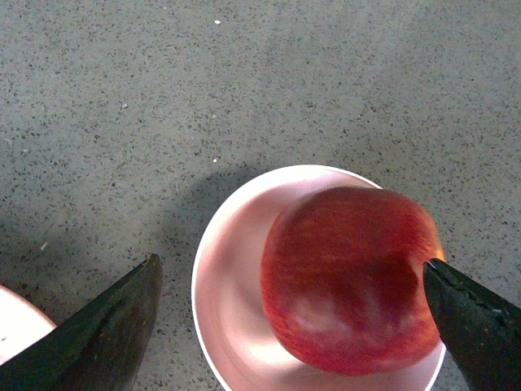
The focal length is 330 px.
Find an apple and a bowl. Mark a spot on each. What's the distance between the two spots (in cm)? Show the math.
Apple: at (348, 250), depth ≈ 10.9 cm
Bowl: at (245, 354), depth ≈ 16.1 cm
Offset in the image plane ≈ 7.0 cm
Depth offset = 16.1 - 10.9 = 5.2 cm
Straight-line distance = sqrt(offset in the image plane^2 + depth offset^2) = sqrt(7.0^2 + 5.2^2) = 8.7 cm
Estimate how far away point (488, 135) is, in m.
0.25
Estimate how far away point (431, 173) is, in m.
0.23
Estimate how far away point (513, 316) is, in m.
0.07
